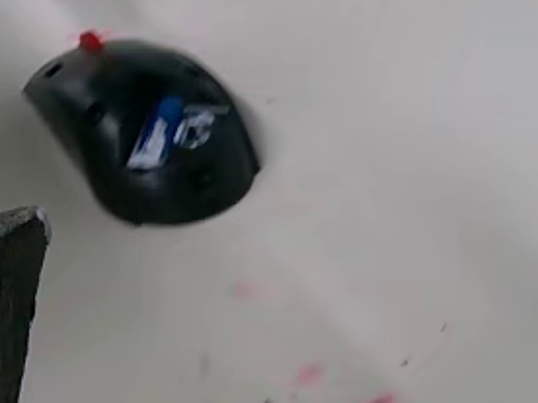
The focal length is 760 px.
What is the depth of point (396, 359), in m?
0.204
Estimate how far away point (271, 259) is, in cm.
23.6
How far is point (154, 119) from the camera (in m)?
0.262
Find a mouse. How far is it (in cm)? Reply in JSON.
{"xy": [147, 121], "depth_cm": 26.1}
